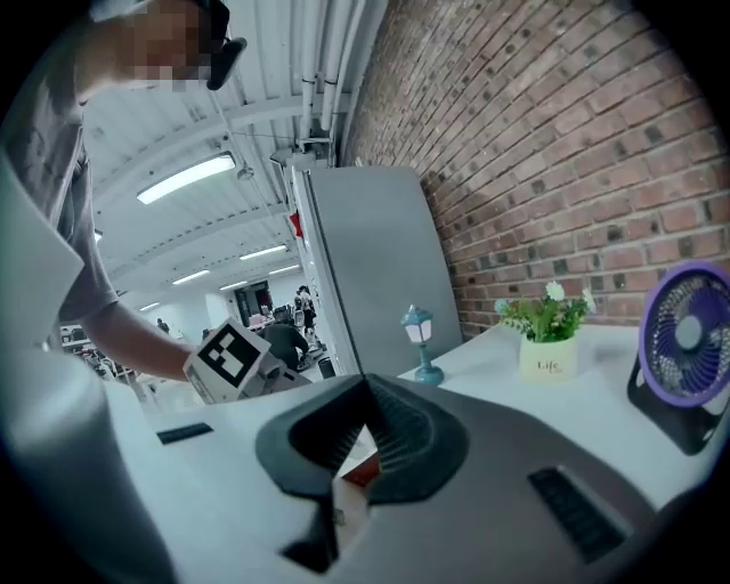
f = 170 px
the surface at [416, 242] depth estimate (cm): 67.2
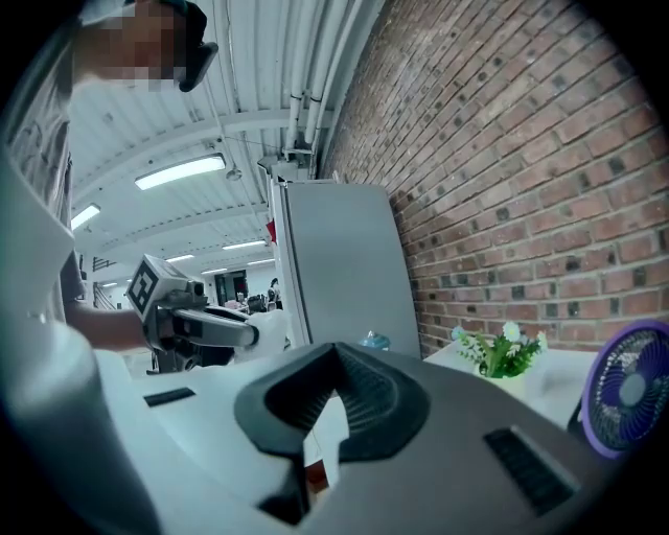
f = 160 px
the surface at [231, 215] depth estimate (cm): 273.1
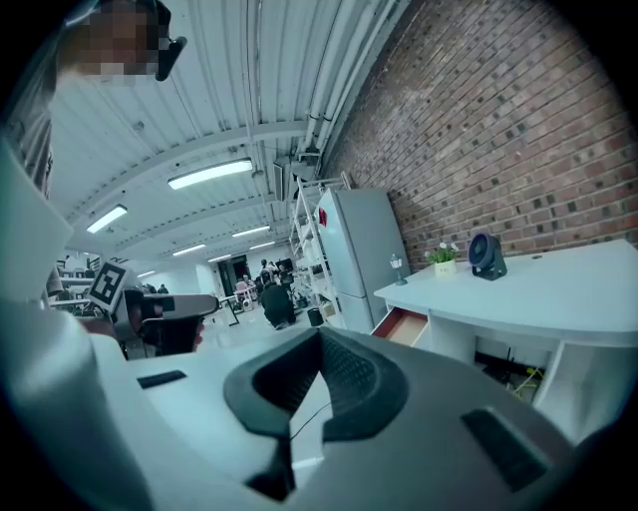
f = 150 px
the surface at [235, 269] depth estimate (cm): 412.9
